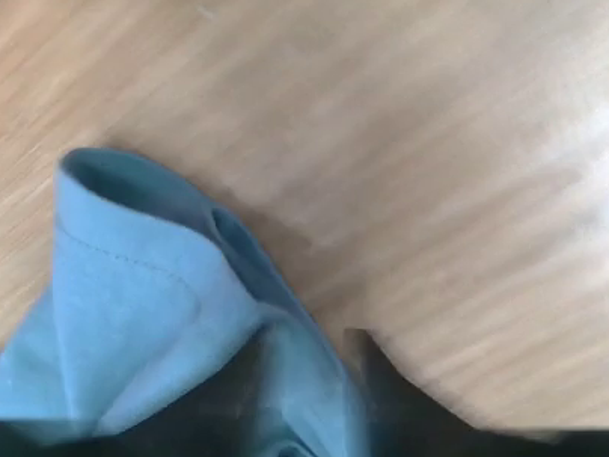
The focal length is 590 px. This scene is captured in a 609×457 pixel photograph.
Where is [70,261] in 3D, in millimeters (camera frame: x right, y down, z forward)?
(-78, 11, 199)

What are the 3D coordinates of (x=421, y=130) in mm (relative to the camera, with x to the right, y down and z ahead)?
(33, -27, 166)

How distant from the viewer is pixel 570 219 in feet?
0.519

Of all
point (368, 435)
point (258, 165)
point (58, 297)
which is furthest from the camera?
point (58, 297)

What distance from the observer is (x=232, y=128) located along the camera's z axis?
182 millimetres

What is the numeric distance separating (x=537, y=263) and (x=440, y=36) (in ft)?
0.220

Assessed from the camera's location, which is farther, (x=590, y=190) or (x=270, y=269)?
(x=270, y=269)

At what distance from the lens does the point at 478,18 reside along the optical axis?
0.517 feet

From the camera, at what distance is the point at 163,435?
0.078 metres

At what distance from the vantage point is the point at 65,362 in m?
0.211

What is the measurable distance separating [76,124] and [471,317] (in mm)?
139

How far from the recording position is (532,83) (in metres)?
0.156

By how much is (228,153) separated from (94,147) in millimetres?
47

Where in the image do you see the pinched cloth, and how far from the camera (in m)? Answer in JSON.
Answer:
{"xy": [160, 305], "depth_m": 0.193}

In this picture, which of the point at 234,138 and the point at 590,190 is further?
the point at 234,138

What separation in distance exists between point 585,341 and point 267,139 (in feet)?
0.356

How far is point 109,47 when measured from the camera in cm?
18.9

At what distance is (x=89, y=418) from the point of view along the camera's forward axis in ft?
0.706
